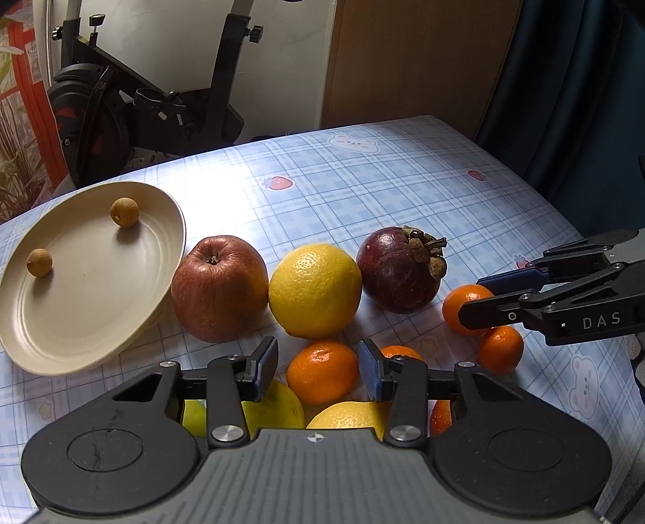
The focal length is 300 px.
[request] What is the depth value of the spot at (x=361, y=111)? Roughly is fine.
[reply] 0.49 m.
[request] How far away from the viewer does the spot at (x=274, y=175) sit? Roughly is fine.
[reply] 0.30 m.
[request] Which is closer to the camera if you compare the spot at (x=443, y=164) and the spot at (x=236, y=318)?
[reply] The spot at (x=236, y=318).
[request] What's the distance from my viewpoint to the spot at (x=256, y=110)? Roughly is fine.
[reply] 1.05 m.
